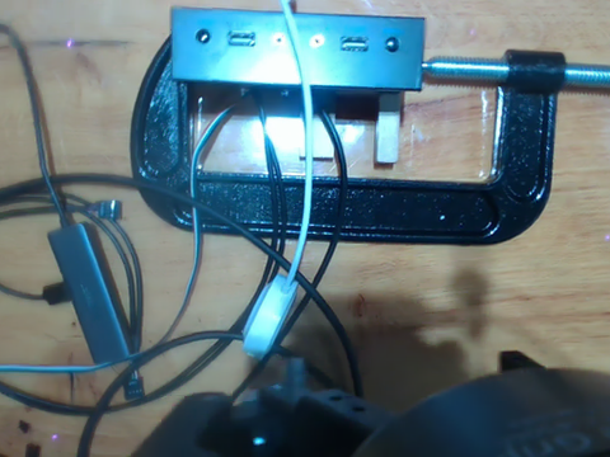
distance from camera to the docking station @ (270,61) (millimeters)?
338

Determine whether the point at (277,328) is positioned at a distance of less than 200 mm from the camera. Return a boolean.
False

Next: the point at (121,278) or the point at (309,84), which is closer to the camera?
point at (309,84)

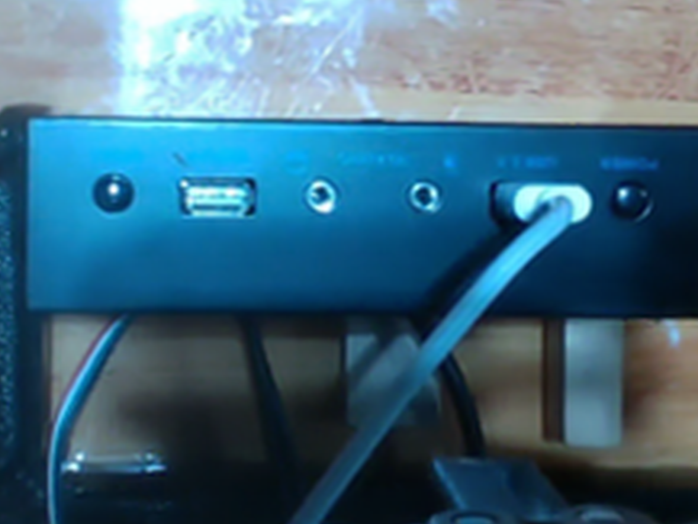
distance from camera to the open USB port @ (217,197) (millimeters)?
306

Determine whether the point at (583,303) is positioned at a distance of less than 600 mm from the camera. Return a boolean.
True

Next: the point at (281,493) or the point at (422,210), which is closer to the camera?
point at (422,210)

